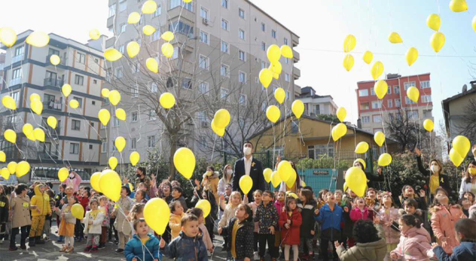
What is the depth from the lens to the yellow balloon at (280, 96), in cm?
753.5
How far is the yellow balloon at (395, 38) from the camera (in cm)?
744.5
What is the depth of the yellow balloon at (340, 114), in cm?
812.5
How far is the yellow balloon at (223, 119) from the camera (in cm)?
584.4
